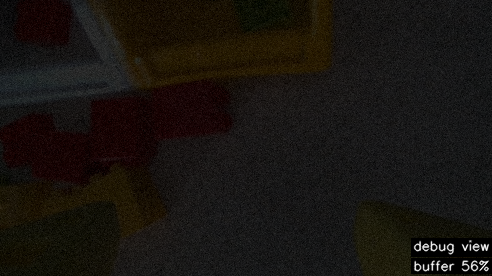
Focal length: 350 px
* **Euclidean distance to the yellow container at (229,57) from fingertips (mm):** 117
